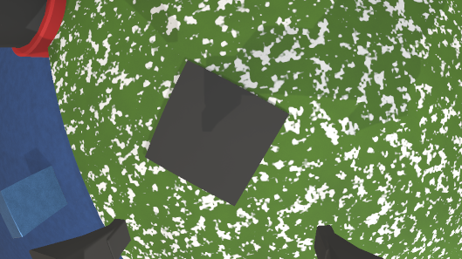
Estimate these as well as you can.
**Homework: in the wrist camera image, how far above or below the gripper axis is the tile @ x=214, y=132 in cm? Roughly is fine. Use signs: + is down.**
-4

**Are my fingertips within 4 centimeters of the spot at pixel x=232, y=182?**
No

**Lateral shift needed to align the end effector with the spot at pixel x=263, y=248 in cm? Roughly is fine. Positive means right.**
3

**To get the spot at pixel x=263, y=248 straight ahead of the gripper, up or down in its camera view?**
down

